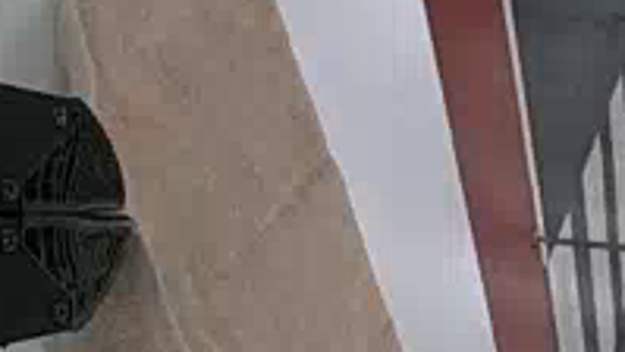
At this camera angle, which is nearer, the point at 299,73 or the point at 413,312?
the point at 299,73

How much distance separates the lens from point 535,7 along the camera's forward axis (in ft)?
11.850

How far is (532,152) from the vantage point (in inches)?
144.32

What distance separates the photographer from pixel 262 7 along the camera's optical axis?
1.508ft

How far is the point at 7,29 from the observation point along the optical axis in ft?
1.122

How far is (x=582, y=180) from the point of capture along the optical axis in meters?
4.692

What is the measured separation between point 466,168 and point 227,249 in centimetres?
256.7

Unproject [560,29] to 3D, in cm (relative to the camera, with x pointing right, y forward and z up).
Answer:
(148.5, 402.9, 87.2)

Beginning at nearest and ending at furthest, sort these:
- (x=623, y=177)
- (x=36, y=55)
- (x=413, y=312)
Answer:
1. (x=36, y=55)
2. (x=413, y=312)
3. (x=623, y=177)

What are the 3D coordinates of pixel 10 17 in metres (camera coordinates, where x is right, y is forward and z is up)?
(-0.146, 0.343, 0.076)

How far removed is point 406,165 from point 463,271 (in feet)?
0.625

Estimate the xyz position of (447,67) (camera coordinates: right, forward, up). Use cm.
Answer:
(53.5, 268.6, 42.6)

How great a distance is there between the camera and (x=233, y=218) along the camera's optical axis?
43.8cm

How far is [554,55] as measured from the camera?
3970 millimetres

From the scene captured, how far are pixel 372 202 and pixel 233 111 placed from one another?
206 mm

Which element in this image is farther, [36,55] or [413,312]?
[413,312]

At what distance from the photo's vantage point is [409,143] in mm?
656

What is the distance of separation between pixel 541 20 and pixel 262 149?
357.8 centimetres

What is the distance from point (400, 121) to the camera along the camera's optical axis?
0.638 meters

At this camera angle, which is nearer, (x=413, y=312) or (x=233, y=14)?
(x=233, y=14)

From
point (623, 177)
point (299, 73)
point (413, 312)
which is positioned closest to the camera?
point (299, 73)

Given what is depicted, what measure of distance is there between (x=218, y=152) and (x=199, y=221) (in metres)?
0.045

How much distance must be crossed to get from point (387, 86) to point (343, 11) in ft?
0.298
